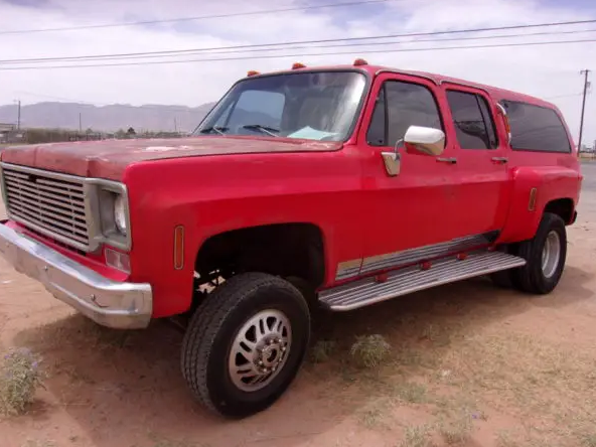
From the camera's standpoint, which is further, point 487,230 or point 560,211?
point 560,211

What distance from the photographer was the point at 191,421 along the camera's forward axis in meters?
3.04

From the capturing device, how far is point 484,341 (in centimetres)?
425

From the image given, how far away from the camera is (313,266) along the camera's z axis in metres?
3.51

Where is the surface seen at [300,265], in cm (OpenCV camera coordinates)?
(2, 28, 365)

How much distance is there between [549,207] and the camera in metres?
5.83

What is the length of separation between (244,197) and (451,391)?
6.07ft

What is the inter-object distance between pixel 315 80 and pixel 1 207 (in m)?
8.14

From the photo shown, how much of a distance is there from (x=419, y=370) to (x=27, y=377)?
2481mm

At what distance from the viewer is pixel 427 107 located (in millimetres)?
4294

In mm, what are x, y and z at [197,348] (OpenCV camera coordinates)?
(-535, 670, 2853)

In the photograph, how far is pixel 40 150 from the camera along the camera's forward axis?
3.20m

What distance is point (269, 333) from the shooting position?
10.1ft

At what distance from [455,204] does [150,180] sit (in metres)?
2.69

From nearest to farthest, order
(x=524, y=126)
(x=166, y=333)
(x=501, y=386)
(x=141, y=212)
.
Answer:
(x=141, y=212), (x=501, y=386), (x=166, y=333), (x=524, y=126)

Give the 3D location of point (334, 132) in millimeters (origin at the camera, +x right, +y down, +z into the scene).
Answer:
(251, -621, 3665)

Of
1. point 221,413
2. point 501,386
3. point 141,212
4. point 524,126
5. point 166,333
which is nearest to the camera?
point 141,212

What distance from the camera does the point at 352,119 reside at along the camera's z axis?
3661 mm

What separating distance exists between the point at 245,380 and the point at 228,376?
0.62ft

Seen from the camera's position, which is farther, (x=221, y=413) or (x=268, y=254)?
(x=268, y=254)

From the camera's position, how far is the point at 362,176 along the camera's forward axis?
3.53 meters

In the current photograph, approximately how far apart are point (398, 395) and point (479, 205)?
78.6 inches
